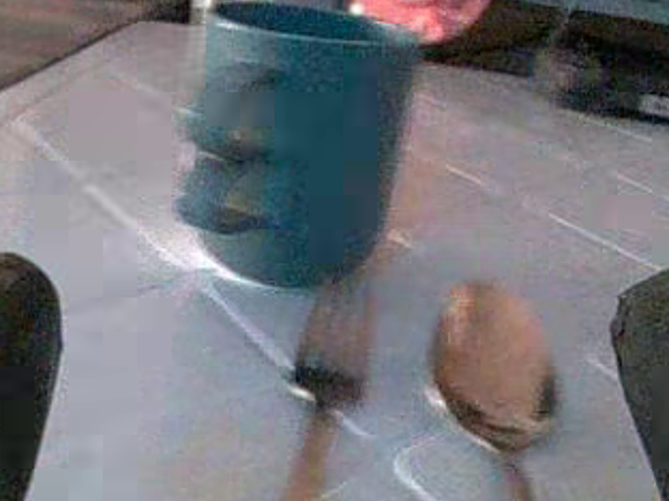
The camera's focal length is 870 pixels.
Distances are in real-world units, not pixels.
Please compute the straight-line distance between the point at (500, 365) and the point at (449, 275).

Roughly 0.087 m in a straight line.

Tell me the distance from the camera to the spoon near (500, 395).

The depth is 0.236 m.

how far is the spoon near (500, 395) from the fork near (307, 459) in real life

Around 0.060 m, point to point.

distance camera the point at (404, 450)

Maybe 0.215 m.

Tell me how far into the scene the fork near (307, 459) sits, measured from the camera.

I'd say 0.205 m.

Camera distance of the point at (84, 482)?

0.187 m or so.

